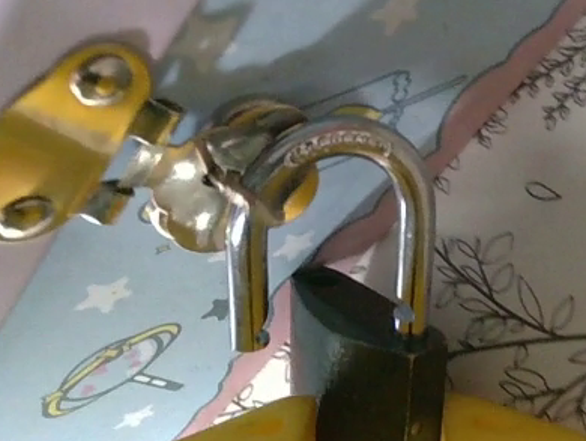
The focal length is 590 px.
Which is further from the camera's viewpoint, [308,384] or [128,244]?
[308,384]

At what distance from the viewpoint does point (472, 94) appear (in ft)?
0.289

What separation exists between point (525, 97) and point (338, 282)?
0.145 feet

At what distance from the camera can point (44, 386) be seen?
8.8 centimetres

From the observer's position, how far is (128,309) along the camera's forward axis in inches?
3.31

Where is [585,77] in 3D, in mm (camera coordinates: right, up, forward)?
(45, 22, 85)

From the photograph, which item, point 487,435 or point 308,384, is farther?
point 308,384

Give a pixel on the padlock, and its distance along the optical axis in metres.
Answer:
(367, 407), 0.088 metres

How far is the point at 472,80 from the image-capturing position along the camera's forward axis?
0.086 meters

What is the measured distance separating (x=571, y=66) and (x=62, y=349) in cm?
8.5

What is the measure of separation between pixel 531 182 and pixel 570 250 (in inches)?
0.48

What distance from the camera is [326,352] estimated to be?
0.303 feet

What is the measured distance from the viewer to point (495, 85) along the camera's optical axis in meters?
0.089

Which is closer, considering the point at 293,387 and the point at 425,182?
the point at 425,182

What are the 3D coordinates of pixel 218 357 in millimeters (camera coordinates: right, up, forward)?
(-13, -25, 110)

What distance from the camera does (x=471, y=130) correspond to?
0.095m

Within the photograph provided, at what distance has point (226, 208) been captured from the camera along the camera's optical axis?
2.88 inches
